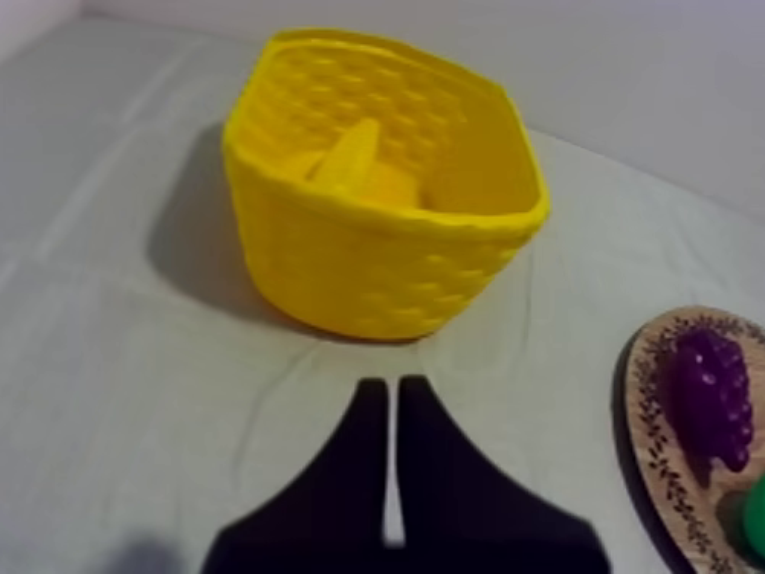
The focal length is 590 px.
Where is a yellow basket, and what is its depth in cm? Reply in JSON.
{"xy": [371, 258], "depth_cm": 30.5}
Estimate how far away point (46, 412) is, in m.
0.268
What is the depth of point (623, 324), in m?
0.462
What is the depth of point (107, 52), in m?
0.580
